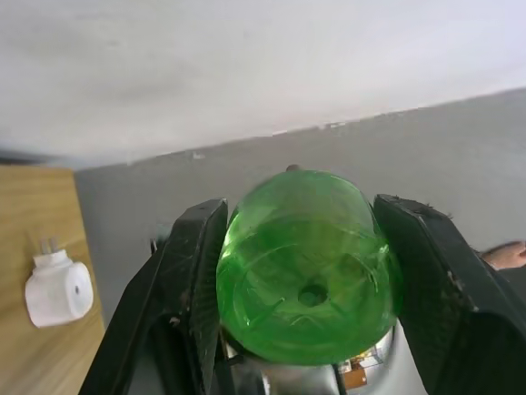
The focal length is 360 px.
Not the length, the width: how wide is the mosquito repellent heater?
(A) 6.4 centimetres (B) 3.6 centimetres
A
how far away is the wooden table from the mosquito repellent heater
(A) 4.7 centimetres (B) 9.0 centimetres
A
